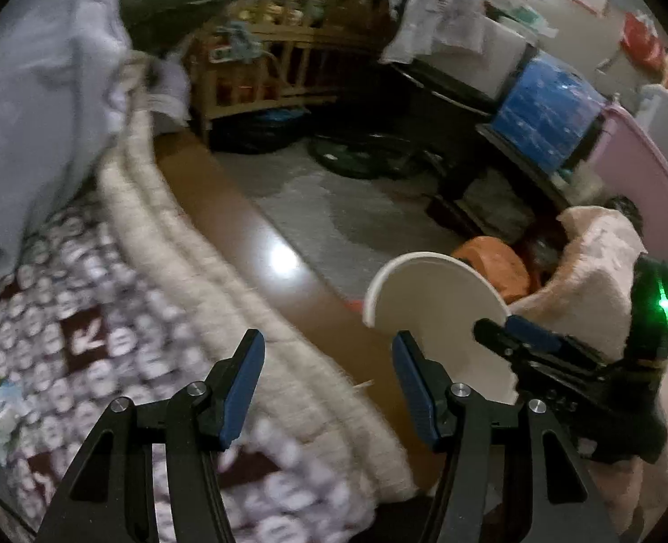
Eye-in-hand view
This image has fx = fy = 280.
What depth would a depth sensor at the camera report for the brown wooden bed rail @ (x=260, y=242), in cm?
23.2 centimetres
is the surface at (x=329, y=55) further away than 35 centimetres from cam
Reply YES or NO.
YES
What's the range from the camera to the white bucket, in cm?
45.1 centimetres
